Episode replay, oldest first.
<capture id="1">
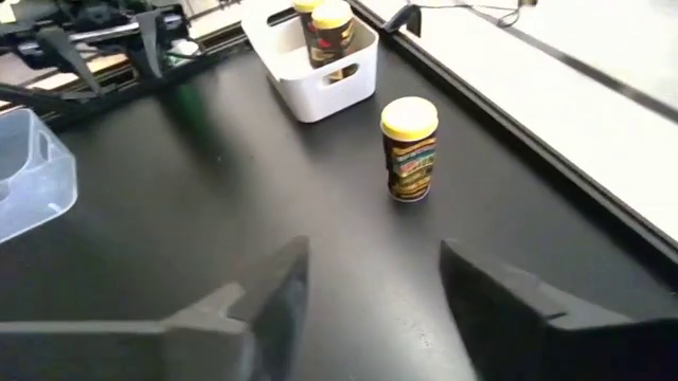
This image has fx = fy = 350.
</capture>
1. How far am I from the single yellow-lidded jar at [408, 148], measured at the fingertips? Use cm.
Something like 23.1 centimetres.
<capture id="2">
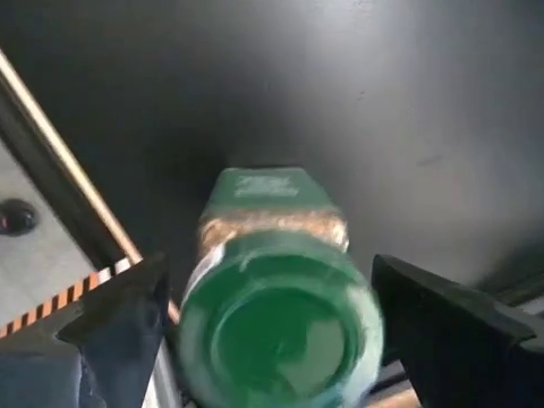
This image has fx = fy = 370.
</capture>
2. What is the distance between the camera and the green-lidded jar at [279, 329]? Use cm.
Roughly 8.0 centimetres from the viewpoint.
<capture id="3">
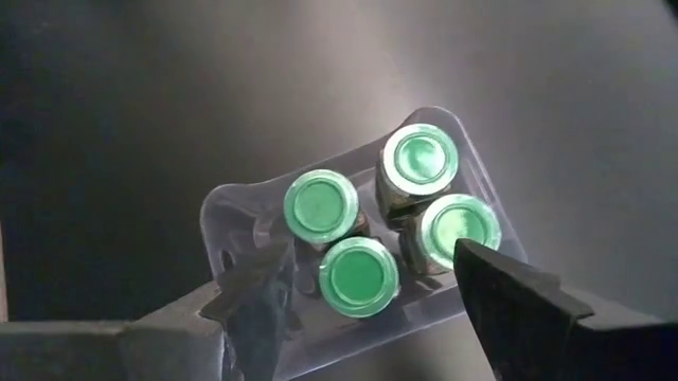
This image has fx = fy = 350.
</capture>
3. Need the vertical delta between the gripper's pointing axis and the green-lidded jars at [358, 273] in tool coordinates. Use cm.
Should be 5.4 centimetres down.
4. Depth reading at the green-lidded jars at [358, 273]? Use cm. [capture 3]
It's roughly 19.2 centimetres from the lens.
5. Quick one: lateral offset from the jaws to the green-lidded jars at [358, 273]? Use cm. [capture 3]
0.2 centimetres to the left, roughly.
